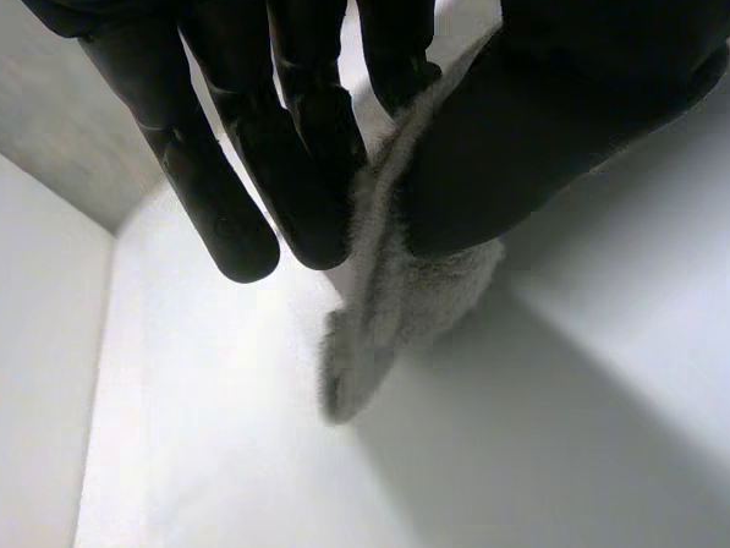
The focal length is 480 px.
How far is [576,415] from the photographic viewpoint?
178 mm

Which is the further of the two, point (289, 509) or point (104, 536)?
point (104, 536)

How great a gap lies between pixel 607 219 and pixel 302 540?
203 millimetres

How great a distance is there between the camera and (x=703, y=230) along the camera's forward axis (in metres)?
0.188

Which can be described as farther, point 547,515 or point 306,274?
point 306,274

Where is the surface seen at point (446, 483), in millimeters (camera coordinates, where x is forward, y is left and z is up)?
(194, -34, -86)

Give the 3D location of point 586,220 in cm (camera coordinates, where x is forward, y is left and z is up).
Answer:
(22.2, -10.4, 2.5)

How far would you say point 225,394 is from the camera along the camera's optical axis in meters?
0.318

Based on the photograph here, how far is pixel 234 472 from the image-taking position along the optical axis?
27.1cm

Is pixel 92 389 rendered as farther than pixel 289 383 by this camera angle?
Yes

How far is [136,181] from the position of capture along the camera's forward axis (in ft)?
2.238

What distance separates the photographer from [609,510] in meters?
0.157

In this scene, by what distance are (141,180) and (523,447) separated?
0.659 metres

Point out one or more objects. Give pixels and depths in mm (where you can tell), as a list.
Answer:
- grey rectangular terry towel (393, 300)
- white table (619, 442): 166 mm

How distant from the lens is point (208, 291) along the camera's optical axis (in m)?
0.414

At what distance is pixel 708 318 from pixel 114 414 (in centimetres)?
40.8

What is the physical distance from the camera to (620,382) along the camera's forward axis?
176mm

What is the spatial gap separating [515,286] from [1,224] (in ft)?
1.732
